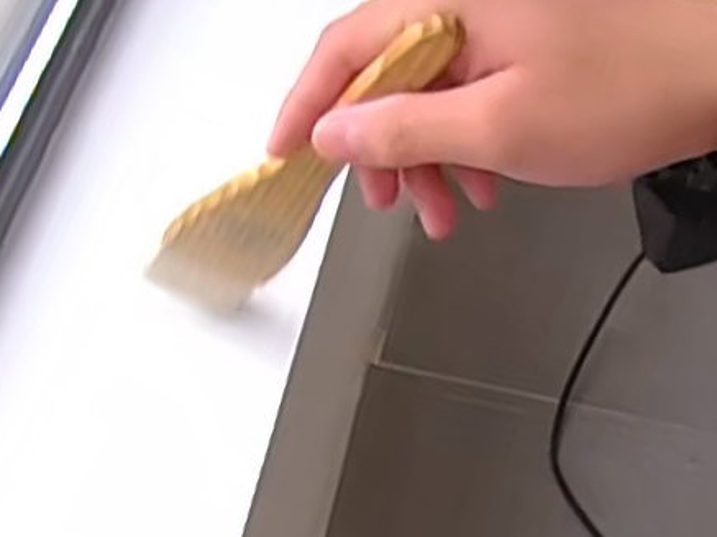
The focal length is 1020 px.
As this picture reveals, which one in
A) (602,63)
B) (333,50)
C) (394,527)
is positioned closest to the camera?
(602,63)

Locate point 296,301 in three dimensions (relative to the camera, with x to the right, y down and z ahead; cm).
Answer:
(-2.7, 1.4, 43.6)

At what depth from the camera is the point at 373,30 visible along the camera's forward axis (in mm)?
306

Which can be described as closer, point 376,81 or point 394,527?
point 376,81

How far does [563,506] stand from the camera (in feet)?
2.155

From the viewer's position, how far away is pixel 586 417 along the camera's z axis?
688 mm

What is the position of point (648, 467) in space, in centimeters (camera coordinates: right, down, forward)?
(18.9, 12.9, 66.8)

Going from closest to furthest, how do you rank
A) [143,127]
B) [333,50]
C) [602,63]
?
[602,63], [333,50], [143,127]

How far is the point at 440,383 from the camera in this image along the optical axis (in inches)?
27.42

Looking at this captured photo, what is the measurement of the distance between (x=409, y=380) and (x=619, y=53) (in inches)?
17.22

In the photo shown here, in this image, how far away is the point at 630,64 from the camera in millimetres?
284

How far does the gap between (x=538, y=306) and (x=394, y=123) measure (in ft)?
1.360

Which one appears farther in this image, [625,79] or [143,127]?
[143,127]

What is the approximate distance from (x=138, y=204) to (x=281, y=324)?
11.1cm

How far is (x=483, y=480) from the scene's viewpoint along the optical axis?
2.199ft

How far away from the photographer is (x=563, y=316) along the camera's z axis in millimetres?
692

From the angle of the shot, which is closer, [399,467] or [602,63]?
[602,63]

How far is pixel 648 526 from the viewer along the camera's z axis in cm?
64.3

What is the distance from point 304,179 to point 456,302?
1.183 feet

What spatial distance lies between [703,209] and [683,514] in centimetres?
37.6

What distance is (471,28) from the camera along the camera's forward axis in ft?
0.957

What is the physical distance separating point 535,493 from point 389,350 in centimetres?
13.5

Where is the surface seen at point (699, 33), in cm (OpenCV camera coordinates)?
(9.6, -6.6, 28.7)
